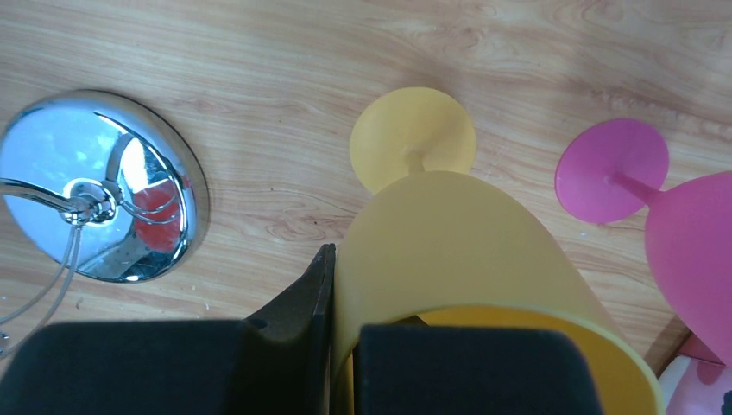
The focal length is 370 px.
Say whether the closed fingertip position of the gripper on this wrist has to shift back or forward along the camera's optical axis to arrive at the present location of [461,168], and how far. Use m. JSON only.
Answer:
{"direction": "forward", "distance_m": 0.070}

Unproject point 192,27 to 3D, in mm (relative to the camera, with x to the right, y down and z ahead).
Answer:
(-107, -112, 232)

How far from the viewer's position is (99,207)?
0.256 m

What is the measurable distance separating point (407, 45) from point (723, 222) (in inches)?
6.95

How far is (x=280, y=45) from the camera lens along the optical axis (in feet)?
0.766

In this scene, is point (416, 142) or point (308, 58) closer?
point (416, 142)

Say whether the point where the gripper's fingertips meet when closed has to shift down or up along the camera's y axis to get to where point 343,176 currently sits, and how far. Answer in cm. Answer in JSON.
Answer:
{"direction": "up", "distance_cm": 4.0}

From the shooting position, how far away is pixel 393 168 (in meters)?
0.217

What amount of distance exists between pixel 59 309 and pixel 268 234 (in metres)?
0.210

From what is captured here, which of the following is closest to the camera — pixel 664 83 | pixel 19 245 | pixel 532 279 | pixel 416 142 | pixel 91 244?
pixel 532 279

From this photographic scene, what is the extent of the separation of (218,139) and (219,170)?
0.075 ft

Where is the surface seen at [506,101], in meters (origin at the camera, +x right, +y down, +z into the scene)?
(0.093, -0.067, 0.241)

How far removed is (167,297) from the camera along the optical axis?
0.315 meters

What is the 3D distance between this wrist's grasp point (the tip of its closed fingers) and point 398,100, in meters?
0.101

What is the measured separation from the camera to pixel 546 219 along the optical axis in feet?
0.891

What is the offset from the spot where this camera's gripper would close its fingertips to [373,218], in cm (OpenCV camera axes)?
(0.9, -1.6, -3.7)

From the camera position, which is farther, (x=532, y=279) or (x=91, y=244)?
(x=91, y=244)

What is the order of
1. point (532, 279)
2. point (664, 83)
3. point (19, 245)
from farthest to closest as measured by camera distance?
point (19, 245)
point (664, 83)
point (532, 279)

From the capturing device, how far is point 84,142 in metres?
0.242

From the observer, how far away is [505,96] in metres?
0.239

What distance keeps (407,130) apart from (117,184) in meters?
0.198

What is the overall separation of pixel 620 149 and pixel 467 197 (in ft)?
0.669

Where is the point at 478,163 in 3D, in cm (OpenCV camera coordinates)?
(8.0, -2.9, 25.7)

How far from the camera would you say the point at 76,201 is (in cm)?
24.3

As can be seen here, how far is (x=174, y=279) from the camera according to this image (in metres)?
0.307

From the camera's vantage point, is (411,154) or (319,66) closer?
(411,154)

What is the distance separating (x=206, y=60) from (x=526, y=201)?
0.239 m
